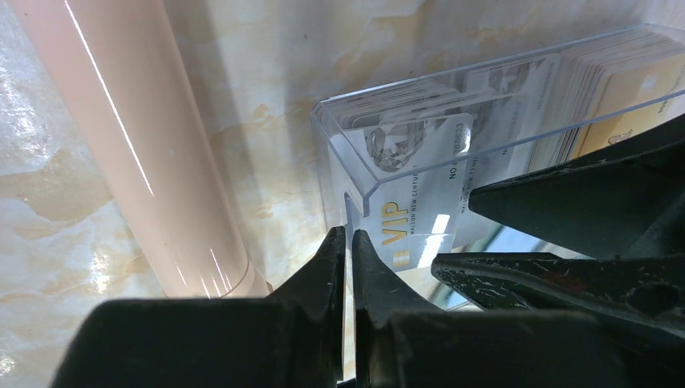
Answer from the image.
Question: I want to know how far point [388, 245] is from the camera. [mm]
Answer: ~166 millimetres

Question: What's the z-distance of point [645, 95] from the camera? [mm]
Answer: ~161 millimetres

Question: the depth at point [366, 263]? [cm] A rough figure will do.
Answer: ~10 centimetres

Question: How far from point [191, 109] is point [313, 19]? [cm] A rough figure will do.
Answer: ~6 centimetres

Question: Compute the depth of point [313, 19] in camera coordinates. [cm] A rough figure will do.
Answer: ~13 centimetres

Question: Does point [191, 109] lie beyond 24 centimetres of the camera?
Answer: no

